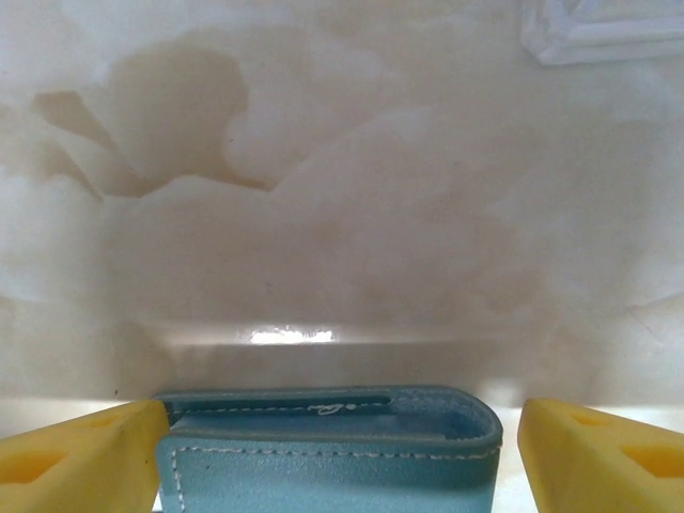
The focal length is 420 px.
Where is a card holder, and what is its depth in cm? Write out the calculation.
Pixel: (400, 449)
Opposite edges: (157, 449), (499, 449)
Apparent span = 499 - 157 = 342 px
Physical span ~ 6.8 cm
Depth = focal length * physical span / apparent span = 420 * 6.8 / 342 = 8.4 cm
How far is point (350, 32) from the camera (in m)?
0.073
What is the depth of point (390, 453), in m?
0.080
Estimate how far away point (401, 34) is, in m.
0.073
